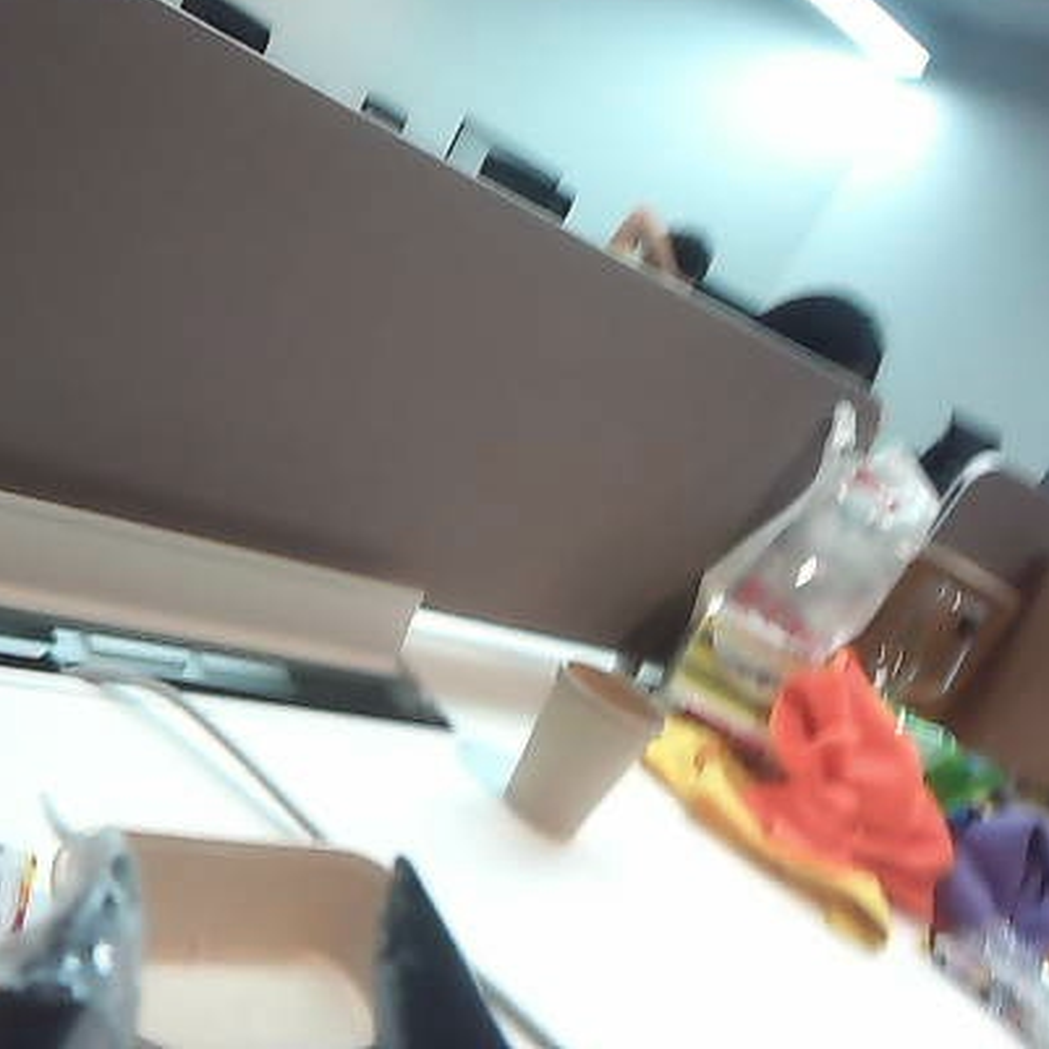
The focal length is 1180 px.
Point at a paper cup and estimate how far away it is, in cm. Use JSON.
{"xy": [597, 720], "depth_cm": 73.3}
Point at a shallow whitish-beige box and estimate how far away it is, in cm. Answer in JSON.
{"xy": [260, 929], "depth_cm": 52.5}
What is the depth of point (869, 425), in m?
1.069
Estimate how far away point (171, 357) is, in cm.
73.0
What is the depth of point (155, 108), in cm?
65.0
